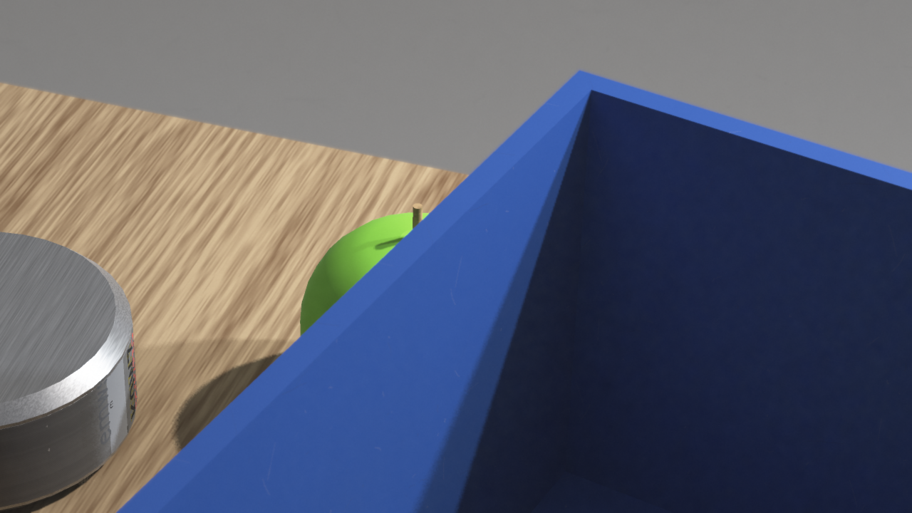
**In three-dimensional space, how far apart are the surface at (115,360) and the surface at (778,298)?**
172 mm

**Which is farther out, the surface at (503,284) or the surface at (43,254)?**
the surface at (43,254)

**Give me the depth of the surface at (778,298).**
584 mm

**Is the surface at (643,429) at less than 400 mm from the camera?**
no

**i need the depth for the surface at (115,360)**
636 mm

